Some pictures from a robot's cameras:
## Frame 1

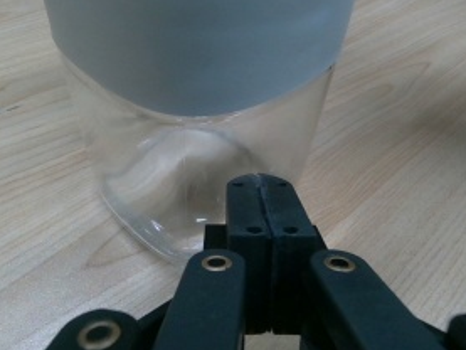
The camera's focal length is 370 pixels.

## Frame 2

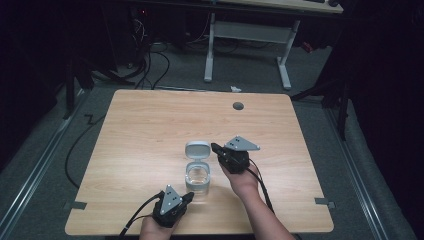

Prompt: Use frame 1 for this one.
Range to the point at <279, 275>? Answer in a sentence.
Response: Relative to the camera, the point at <279, 275> sits at a depth of 0.083 m.

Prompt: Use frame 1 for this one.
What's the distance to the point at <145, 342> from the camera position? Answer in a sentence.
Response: The point at <145, 342> has a depth from the camera of 0.060 m.

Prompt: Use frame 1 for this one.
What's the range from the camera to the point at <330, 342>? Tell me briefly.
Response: The depth at the point at <330, 342> is 0.069 m.

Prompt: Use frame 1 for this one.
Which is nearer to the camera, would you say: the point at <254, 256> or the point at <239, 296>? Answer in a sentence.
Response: Between the point at <254, 256> and the point at <239, 296>, the lens is nearest to the point at <239, 296>.

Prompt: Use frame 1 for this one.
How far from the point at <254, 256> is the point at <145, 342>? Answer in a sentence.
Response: The 3D distance between the point at <145, 342> and the point at <254, 256> comes to 0.032 m.

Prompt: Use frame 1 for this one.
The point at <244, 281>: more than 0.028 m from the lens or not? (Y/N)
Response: Y.

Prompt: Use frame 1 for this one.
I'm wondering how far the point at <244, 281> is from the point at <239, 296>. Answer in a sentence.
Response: From the point at <239, 296> to the point at <244, 281> it is 0.005 m.

